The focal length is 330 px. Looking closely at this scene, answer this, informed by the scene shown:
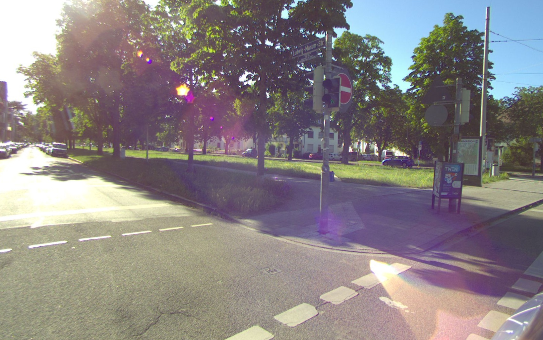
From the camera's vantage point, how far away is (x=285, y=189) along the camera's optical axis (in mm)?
10339

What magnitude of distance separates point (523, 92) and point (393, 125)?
15.6 meters

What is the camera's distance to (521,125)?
38.2m

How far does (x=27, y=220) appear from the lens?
21.3ft

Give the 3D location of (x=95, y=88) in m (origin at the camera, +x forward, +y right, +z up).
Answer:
(28.51, -15.81, 7.06)

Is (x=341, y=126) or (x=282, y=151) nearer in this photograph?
(x=341, y=126)

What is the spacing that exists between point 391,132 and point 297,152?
22387 mm

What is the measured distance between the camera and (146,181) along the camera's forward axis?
1402cm

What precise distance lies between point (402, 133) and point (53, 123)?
2459 inches

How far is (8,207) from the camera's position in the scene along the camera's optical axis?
25.3 ft

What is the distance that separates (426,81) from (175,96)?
2250 centimetres

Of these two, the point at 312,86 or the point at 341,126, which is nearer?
the point at 312,86

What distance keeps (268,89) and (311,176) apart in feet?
15.7

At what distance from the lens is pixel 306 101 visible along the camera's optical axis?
21.9ft

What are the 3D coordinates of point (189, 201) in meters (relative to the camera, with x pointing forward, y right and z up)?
(9.76, -2.46, -0.90)

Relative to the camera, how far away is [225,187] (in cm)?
1051

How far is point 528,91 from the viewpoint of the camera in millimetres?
38371

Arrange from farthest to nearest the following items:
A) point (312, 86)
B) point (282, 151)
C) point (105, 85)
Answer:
point (282, 151) → point (105, 85) → point (312, 86)

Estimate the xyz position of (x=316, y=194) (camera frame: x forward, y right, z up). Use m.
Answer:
(10.52, 1.39, -0.75)

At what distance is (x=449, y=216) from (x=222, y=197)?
5.51 meters

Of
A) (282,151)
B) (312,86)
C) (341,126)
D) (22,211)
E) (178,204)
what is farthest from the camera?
(282,151)

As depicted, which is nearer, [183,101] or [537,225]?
[537,225]

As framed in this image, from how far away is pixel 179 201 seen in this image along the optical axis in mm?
10129
